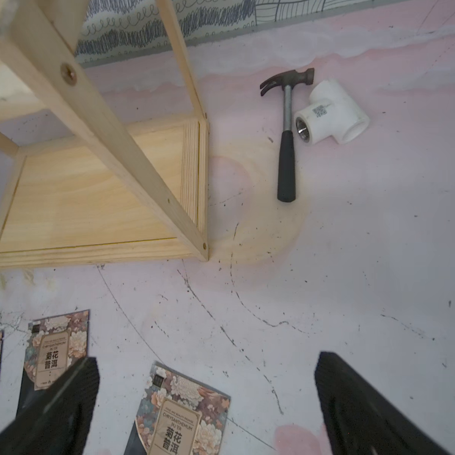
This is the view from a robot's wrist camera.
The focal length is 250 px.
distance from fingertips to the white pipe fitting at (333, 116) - 258 mm
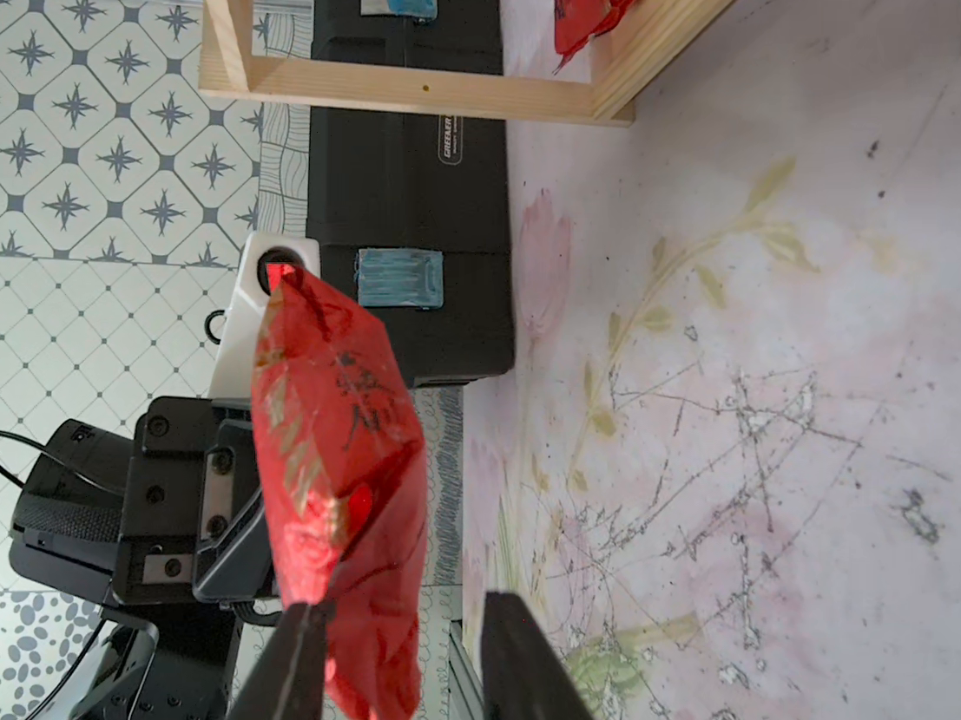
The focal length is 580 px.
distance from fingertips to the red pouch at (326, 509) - 22 mm
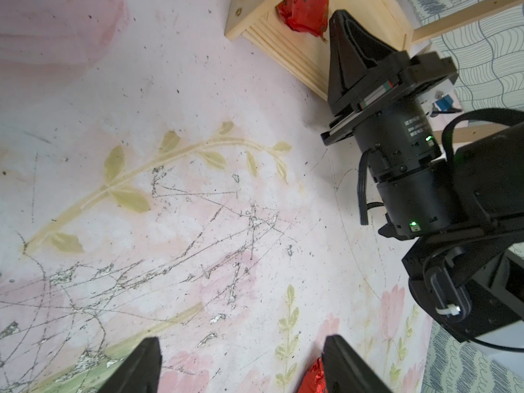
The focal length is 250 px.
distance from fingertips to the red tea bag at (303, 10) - 254 mm
